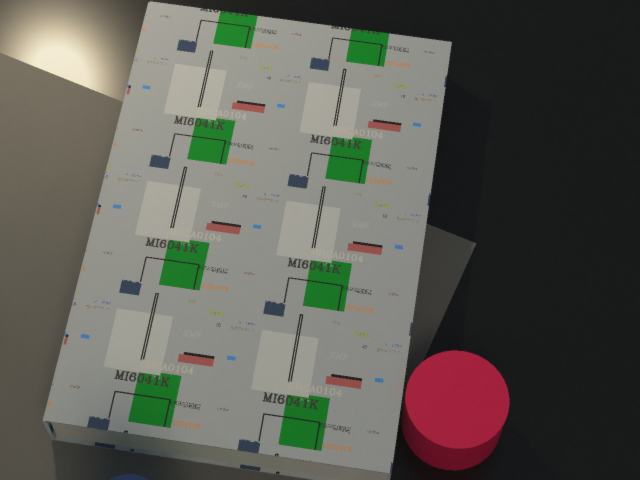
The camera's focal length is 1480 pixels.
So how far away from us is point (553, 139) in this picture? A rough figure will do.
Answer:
815 mm
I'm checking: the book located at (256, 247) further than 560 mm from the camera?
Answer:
yes
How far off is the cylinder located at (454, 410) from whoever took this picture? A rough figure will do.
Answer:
709 mm
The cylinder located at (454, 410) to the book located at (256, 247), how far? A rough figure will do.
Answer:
131 mm
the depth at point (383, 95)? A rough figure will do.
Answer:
792 mm
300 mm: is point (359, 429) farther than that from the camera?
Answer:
yes
